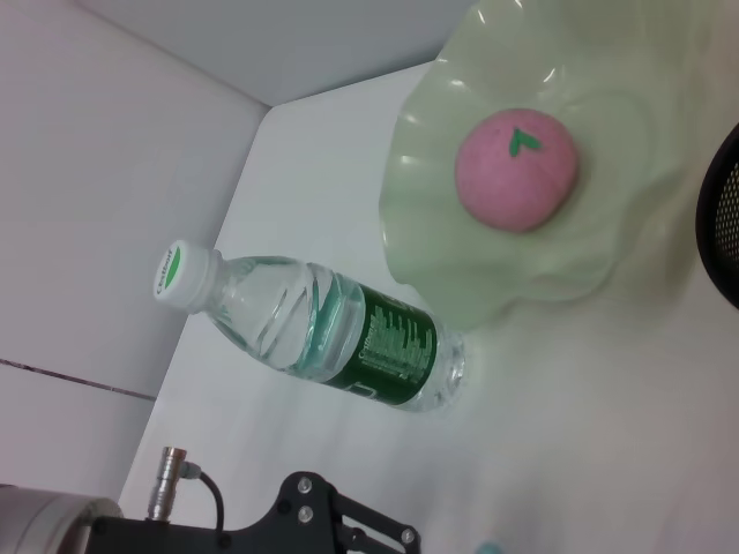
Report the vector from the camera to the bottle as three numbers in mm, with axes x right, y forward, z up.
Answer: (-30, 349, -24)
